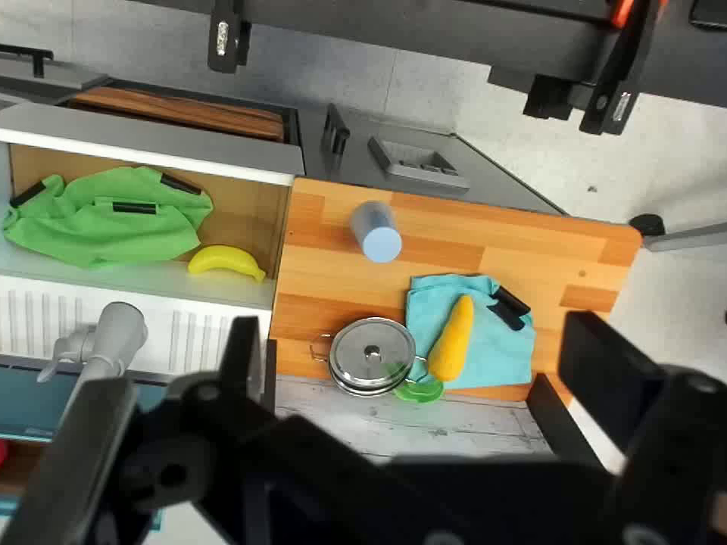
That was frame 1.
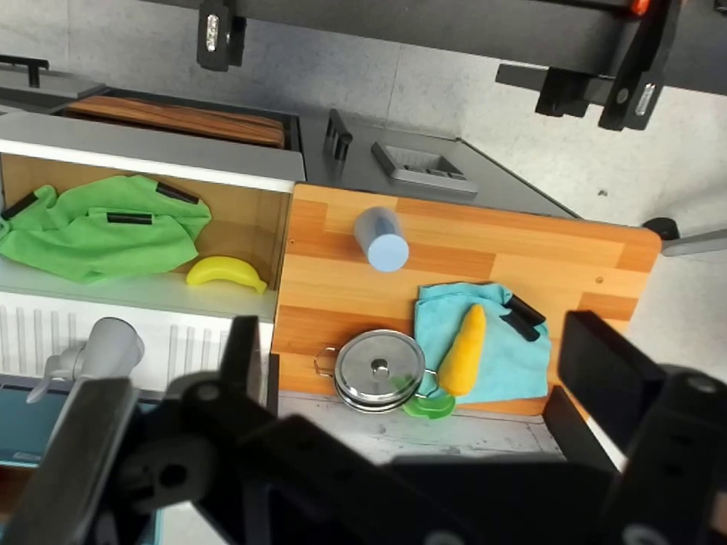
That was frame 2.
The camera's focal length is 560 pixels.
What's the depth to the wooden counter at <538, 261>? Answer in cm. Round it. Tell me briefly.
About 59 cm from the camera.

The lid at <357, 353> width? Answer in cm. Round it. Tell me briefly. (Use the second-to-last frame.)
About 10 cm, judging by the image.

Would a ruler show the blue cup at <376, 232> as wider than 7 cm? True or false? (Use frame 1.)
False

